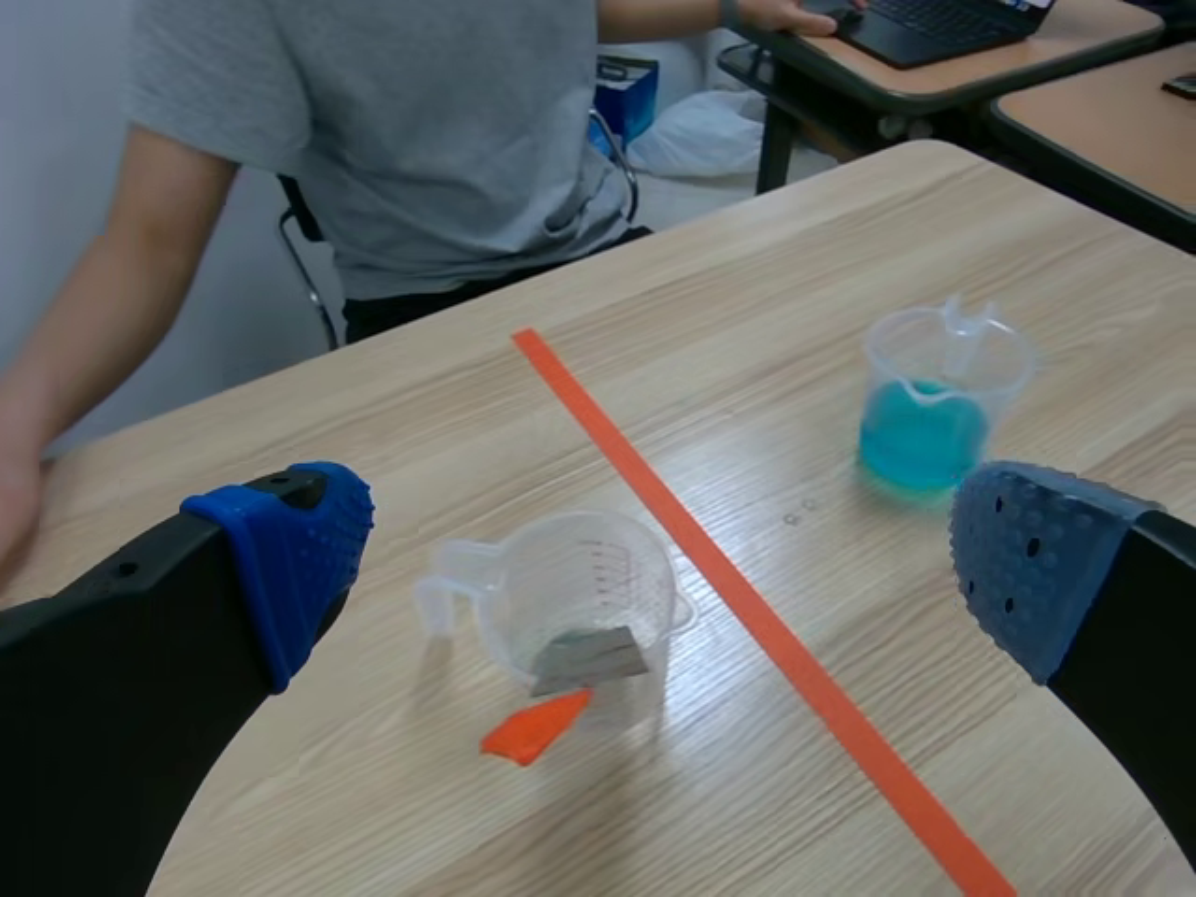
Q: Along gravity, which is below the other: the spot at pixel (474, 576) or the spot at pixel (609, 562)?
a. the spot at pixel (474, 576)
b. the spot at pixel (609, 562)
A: b
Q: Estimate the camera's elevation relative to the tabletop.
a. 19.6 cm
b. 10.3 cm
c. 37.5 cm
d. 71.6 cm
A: c
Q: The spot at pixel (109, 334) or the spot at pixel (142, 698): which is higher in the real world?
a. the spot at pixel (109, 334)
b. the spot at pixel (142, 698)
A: b
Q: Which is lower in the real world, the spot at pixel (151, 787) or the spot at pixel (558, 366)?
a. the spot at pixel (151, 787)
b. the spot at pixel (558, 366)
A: b
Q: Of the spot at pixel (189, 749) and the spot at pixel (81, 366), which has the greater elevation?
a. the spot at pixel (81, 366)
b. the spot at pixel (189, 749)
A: b
